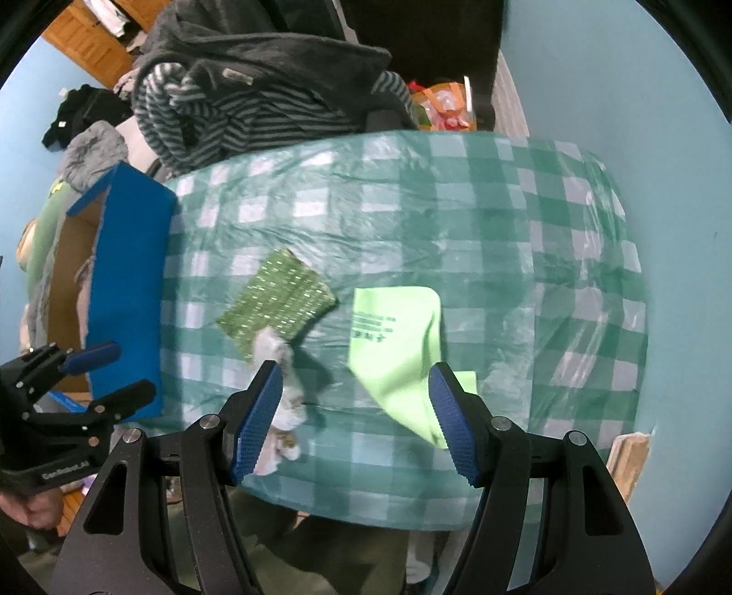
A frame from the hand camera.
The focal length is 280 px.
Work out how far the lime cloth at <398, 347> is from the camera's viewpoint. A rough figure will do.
It's about 215 mm away.
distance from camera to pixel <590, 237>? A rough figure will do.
Pixel <590, 237> sits about 195 mm away.
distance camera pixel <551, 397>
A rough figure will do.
Close to 184 mm.
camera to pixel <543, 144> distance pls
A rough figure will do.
Maybe 221 mm.
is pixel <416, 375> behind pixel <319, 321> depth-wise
No
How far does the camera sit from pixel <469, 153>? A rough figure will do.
The depth is 241 mm.
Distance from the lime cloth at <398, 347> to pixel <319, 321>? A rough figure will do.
I get 75 mm.
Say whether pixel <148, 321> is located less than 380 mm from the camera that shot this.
Yes
